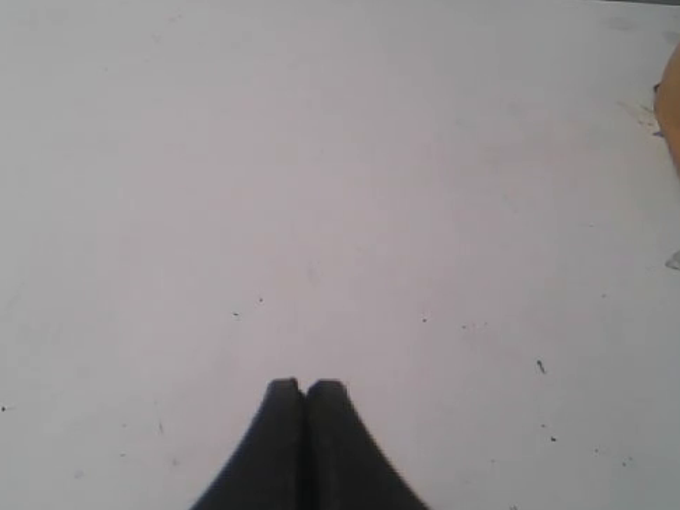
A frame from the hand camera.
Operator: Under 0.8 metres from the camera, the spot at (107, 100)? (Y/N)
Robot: Y
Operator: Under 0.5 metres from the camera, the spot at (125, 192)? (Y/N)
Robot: Y
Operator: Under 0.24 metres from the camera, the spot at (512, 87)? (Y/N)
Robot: N
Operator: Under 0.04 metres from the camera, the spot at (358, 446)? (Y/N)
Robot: N
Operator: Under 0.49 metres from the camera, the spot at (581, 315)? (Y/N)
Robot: Y
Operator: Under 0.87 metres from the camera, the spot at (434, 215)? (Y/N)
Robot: Y
